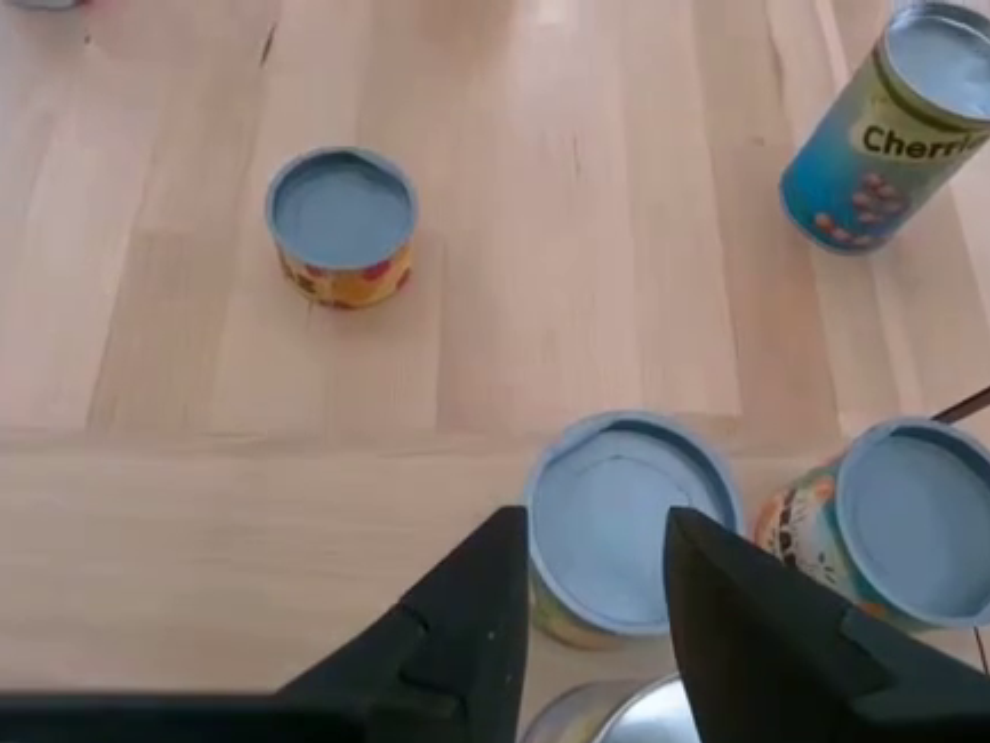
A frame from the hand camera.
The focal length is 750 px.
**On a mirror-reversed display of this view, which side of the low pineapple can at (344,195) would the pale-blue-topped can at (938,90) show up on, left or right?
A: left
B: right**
A

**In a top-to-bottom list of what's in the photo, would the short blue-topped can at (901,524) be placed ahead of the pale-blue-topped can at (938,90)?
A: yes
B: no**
B

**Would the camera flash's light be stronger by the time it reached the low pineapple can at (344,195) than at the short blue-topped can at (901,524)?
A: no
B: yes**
A

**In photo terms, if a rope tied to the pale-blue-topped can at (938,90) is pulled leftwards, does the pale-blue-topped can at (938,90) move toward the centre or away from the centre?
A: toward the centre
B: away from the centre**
A

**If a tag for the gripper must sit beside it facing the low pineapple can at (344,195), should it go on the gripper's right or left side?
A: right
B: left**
B

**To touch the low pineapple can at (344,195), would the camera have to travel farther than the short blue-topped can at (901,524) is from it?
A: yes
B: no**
A

